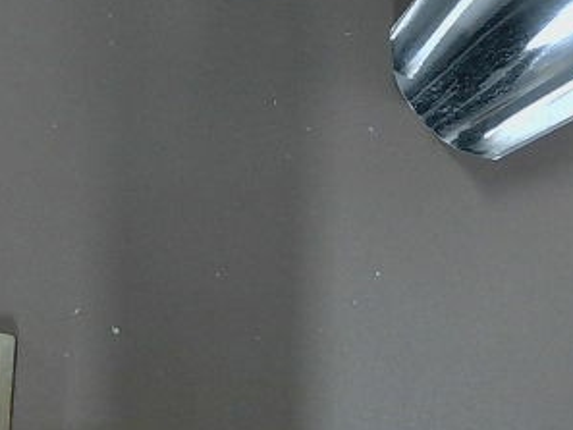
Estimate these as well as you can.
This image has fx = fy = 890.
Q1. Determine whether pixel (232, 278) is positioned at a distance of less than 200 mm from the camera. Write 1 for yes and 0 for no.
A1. 0

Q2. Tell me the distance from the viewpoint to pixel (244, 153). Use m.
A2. It's about 0.392 m away.

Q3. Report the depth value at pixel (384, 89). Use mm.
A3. Pixel (384, 89) sits about 381 mm away.

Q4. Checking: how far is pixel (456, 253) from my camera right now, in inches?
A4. About 15.0 in from the camera.

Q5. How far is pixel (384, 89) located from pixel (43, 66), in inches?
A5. roughly 5.9 in

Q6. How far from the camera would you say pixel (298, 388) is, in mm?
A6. Somewhere near 397 mm.

